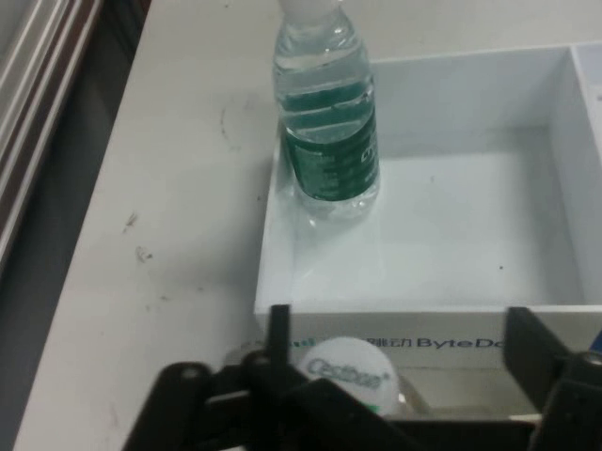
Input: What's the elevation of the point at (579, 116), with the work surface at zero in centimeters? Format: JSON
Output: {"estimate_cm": 6.0}
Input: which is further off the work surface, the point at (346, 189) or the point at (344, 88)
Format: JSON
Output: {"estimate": "point at (344, 88)"}
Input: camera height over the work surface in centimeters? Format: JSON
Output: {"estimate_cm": 35.2}
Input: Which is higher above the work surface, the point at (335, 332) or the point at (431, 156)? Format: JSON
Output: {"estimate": "point at (335, 332)"}
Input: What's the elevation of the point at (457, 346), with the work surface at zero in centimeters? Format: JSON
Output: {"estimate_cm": 3.6}
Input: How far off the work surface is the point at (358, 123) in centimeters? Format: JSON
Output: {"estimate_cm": 10.1}
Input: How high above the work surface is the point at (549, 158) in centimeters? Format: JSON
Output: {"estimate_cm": 0.0}
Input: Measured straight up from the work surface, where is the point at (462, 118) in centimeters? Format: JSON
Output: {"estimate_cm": 1.9}
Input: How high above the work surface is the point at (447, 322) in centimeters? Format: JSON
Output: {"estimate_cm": 6.7}
